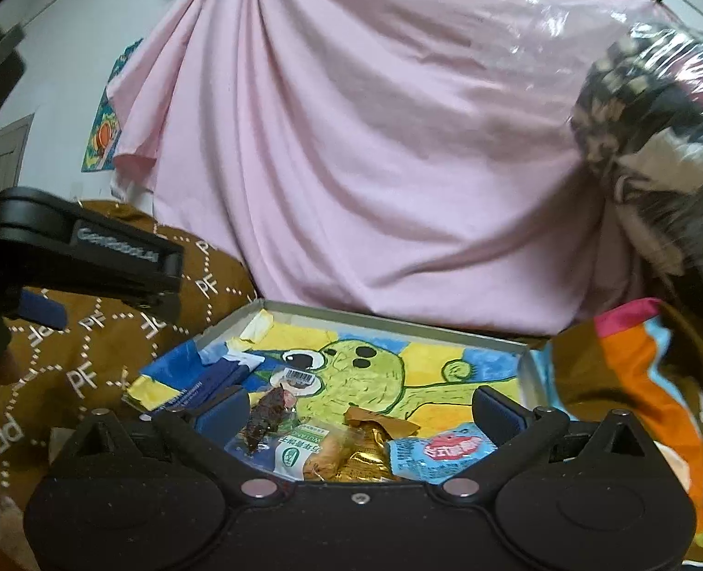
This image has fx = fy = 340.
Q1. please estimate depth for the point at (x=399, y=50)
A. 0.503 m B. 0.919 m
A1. A.

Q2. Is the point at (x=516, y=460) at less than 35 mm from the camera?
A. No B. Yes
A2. A.

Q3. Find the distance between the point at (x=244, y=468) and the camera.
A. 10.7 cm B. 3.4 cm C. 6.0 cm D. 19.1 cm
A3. C.

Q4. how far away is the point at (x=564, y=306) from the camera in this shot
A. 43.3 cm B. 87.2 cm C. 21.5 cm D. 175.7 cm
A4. A.

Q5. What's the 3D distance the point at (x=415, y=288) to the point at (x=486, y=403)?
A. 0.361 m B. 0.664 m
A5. A.

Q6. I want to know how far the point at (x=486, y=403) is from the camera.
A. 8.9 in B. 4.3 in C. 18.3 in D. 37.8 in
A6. B.

